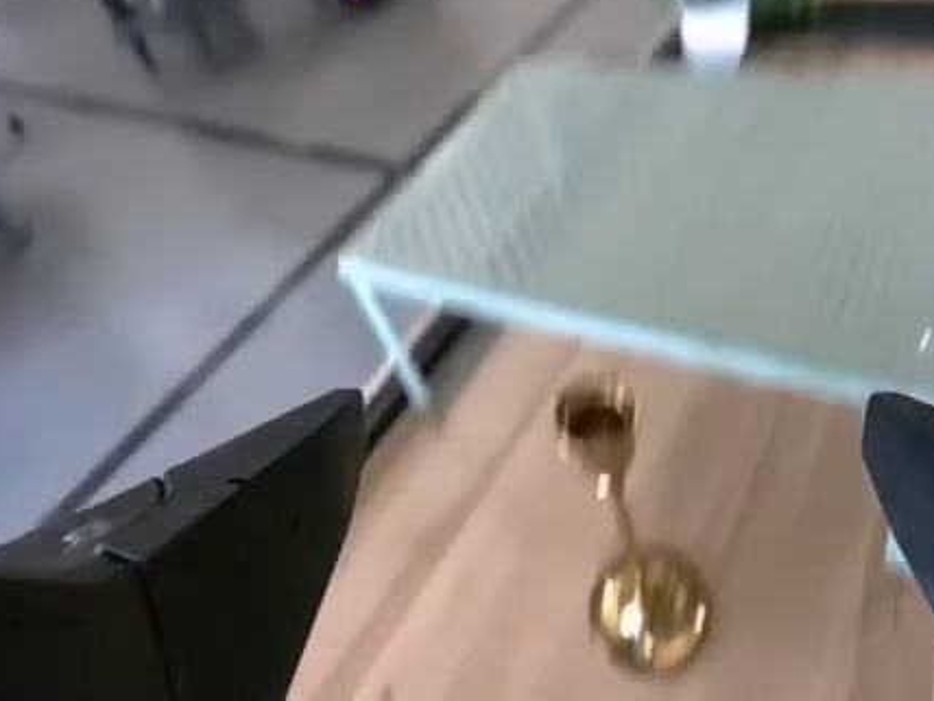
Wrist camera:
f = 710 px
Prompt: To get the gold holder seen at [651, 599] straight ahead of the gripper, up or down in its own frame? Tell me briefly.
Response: Go down.

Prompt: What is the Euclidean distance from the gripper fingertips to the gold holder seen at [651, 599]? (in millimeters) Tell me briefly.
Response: Looks like 316 mm.

